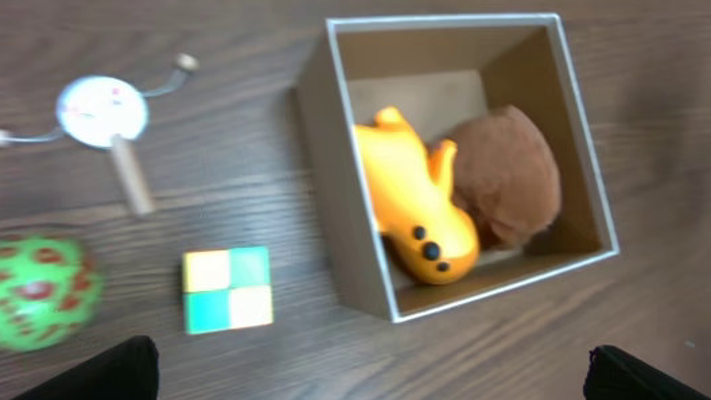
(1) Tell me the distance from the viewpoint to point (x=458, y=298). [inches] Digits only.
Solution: 10.7
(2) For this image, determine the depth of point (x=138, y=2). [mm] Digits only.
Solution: 331
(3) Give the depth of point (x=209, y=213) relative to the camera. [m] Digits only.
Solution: 0.326
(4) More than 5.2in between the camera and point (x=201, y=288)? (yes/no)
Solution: yes
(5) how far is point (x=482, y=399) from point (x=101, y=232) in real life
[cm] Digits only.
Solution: 32.9
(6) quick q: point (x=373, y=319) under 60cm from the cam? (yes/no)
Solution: yes
